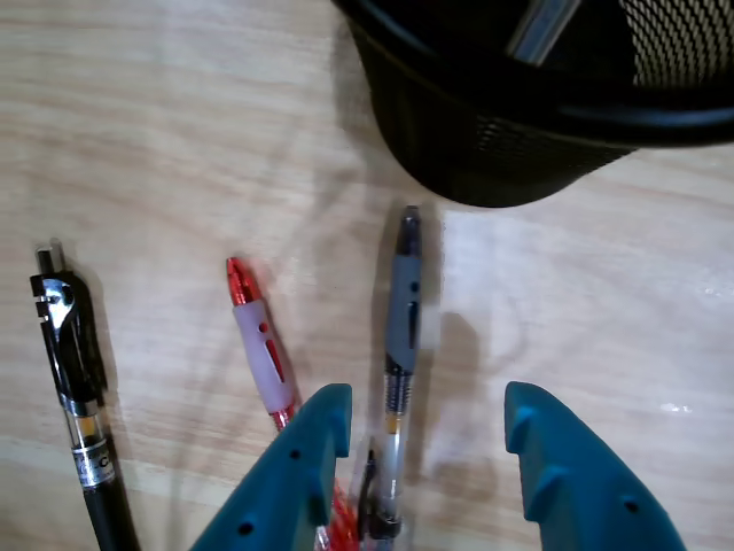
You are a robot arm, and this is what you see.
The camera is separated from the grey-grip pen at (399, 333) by 0.138 meters.
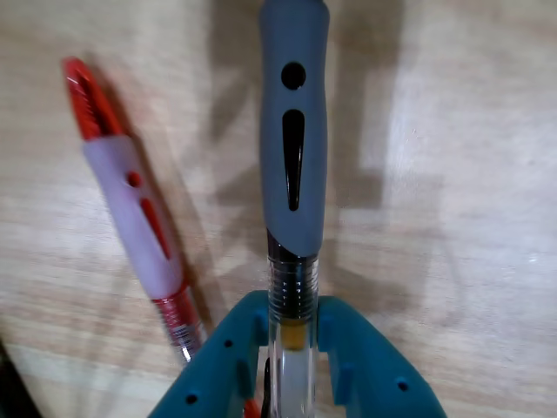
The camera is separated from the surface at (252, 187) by 0.131 meters.
